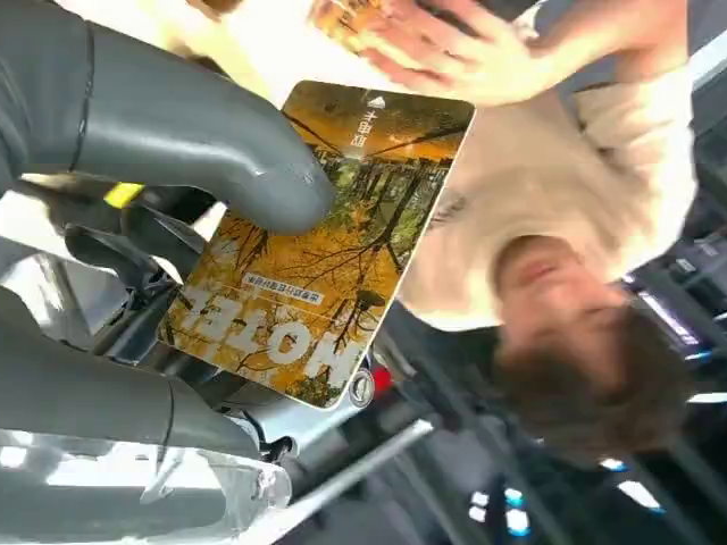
Say whether the point at (518, 202) sits closer to the lens than the point at (186, 26) does.
=> no
Say whether the point at (33, 227) sits closer to the lens than the point at (462, 206) does.
=> yes
Give the depth of the point at (489, 147) relative to the camera. In cm, please.
=> 78.6 cm
What's the z-distance of the point at (586, 209) from the camera in cm?
=> 72.8 cm
depth of the point at (528, 177)
In cm, please.
=> 75.5 cm
Distance from the point at (186, 26) to the point at (462, 206) in cm?
=> 52.4 cm
